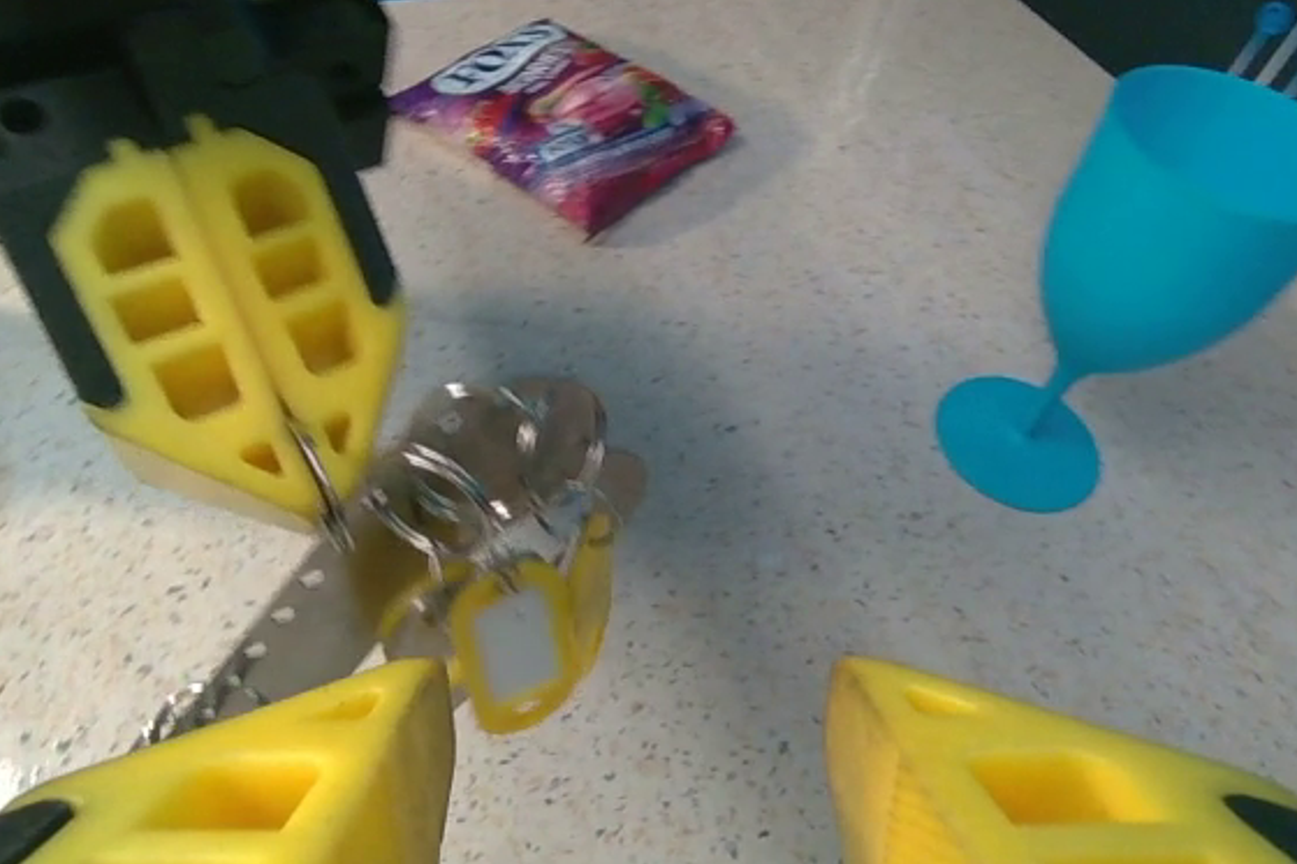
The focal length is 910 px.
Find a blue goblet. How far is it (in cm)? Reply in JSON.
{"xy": [1221, 244], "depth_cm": 27.0}
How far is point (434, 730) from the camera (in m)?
0.09
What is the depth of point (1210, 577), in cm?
37.5
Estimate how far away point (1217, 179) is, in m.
0.32
